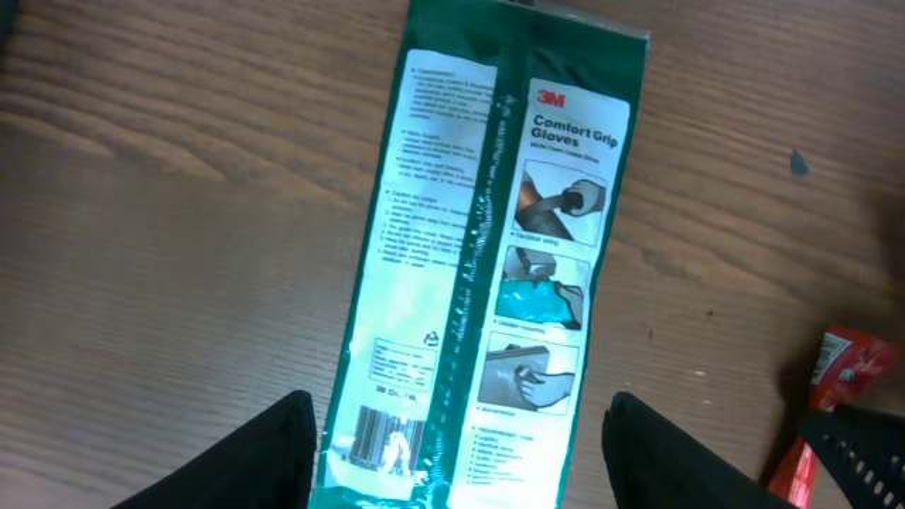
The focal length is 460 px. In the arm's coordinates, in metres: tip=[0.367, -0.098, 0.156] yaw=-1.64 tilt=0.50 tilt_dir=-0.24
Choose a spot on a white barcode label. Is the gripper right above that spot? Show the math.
White barcode label: pixel (835, 344)
Going straight down, the gripper lands at: (428, 327)
Offset right in the picture ≈ 0.234 m
Offset up in the picture ≈ -0.011 m
Picture right, in the arm's axes = (cos(yaw), sin(yaw)) = (cos(-1.64), sin(-1.64)) = (-0.069, -0.998)
Picture up, in the arm's axes = (-sin(yaw), cos(yaw)) = (0.998, -0.069)
Move = offset right · picture right + offset up · picture up = 0.234 · (-0.069, -0.998) + (-0.011) · (0.998, -0.069) = (-0.027, -0.233) m
Target = tip + move = (0.367, -0.098) + (-0.027, -0.233) = (0.340, -0.331) m
Length of the move = √((-0.027)² + (-0.233)²) = 0.235 m
Lined up (within 0.02 m)? 0.235 ≥ 0.02, so no
